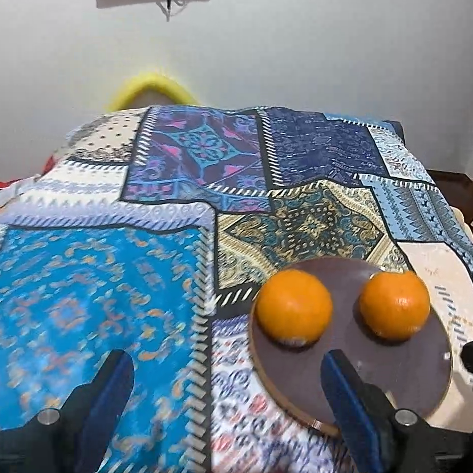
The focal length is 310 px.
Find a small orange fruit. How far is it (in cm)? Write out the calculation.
Location: (293, 304)
Opposite edges: (260, 290), (328, 324)
Span in the image = sqrt((328 - 260)**2 + (324 - 290)**2) = 76 px
Real span ~ 6.0 cm
Distance from the camera = focal length * real span / span in the image = 310 * 6.0 / 76 = 24.5 cm
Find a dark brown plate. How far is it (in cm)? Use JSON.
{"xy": [411, 370], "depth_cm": 23.4}
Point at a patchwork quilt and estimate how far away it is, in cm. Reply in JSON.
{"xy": [147, 245], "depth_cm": 32.5}
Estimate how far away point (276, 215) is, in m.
0.390
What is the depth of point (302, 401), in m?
0.207
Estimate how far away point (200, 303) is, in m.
0.285
